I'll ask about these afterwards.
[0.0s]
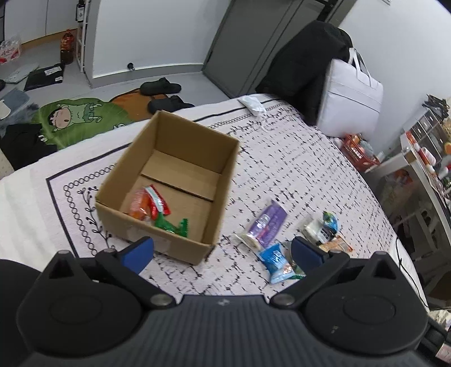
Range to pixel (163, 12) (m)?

approximately 0.882 m

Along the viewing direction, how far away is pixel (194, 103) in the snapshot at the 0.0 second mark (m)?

approximately 1.249 m

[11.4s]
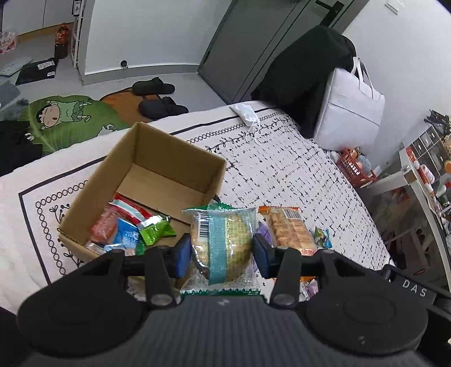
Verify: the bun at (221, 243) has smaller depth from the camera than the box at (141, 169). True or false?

true

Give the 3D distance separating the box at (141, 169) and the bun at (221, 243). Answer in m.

approximately 0.261 m

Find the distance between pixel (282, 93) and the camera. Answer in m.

approximately 0.579 m

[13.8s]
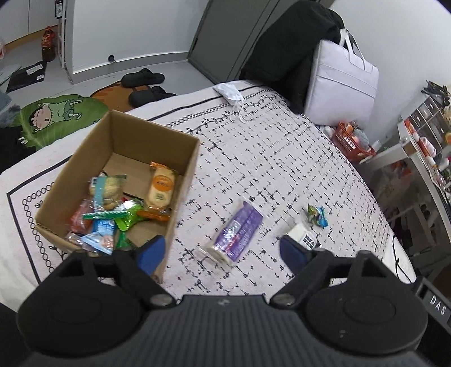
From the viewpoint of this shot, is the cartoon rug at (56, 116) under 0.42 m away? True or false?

false

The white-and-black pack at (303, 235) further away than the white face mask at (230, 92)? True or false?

false

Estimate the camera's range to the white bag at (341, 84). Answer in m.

approximately 0.527 m

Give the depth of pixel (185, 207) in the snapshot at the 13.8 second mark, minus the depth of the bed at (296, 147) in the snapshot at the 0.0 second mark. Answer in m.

-0.221 m

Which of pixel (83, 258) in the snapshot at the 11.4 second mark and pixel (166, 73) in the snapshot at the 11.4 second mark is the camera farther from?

pixel (166, 73) in the snapshot at the 11.4 second mark

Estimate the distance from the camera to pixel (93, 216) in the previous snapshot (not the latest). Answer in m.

approximately 0.240 m

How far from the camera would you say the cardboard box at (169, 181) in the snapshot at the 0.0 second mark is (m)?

approximately 0.357 m

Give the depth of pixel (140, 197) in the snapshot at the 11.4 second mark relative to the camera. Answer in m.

approximately 0.312 m

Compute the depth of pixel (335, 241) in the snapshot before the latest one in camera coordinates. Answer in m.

approximately 0.437 m

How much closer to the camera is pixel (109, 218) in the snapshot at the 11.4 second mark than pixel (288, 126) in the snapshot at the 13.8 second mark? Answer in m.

0.291 m

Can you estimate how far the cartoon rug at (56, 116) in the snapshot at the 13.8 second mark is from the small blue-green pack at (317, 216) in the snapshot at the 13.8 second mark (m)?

approximately 1.159 m

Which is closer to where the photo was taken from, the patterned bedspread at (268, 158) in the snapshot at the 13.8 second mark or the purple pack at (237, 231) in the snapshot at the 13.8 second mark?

the purple pack

